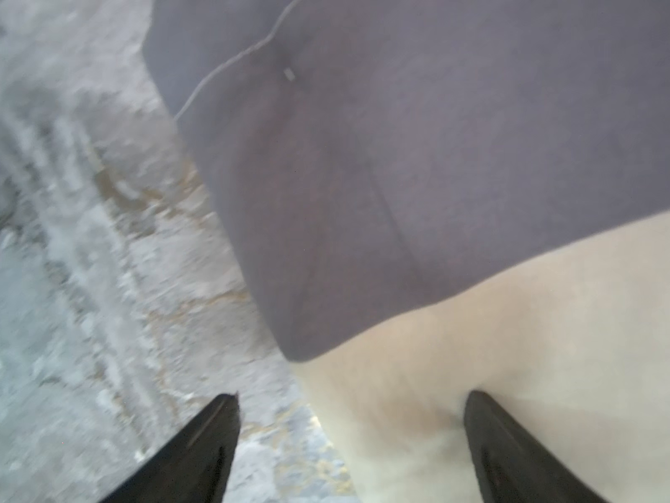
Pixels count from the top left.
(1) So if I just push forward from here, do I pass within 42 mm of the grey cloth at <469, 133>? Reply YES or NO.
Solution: NO
